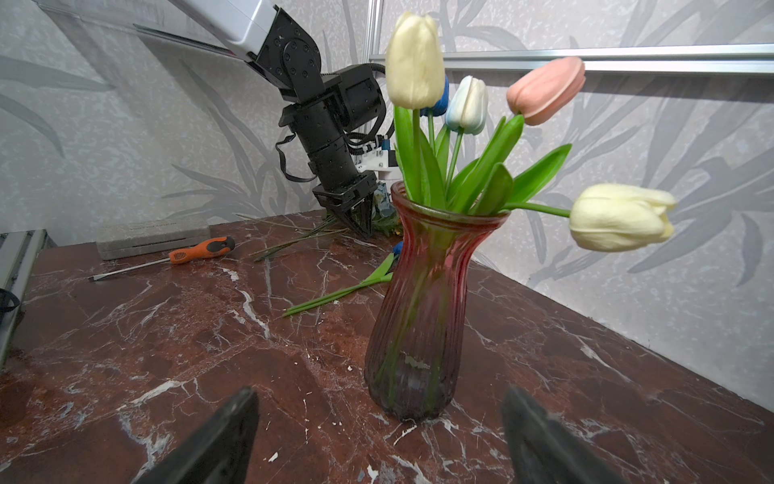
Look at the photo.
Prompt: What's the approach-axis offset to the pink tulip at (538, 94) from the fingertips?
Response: 14.2 centimeters from the fingertips.

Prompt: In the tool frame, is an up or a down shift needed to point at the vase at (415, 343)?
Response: To aim directly at the vase at (415, 343), the end effector must shift, in its own frame, down.

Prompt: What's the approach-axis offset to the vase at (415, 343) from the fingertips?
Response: 12.0 centimeters from the fingertips.

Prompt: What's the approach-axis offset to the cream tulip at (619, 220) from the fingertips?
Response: 6.7 centimeters from the fingertips.

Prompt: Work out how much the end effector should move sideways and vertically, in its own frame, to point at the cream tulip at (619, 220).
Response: The gripper should go 12.7 centimeters right and 3.5 centimeters up.

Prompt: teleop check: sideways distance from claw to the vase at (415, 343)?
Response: 3.7 centimeters right.

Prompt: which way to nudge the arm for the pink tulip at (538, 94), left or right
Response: The pink tulip at (538, 94)? right.

